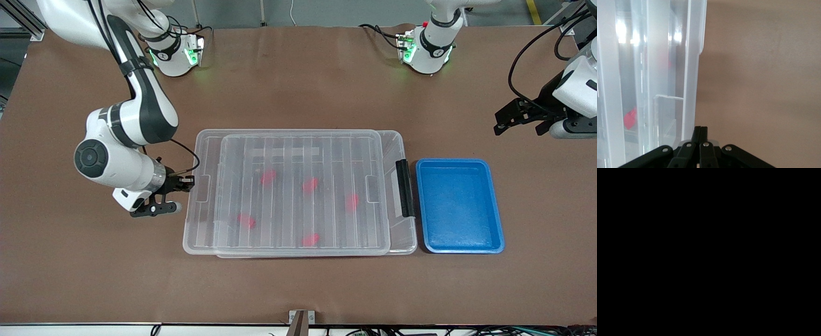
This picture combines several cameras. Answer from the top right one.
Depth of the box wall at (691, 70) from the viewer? 22.1 cm
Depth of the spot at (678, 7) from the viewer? 28.7 cm
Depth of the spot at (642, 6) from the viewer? 25.0 cm
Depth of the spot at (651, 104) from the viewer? 27.4 cm
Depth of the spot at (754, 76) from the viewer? 30.7 cm
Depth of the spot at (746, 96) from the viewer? 32.0 cm
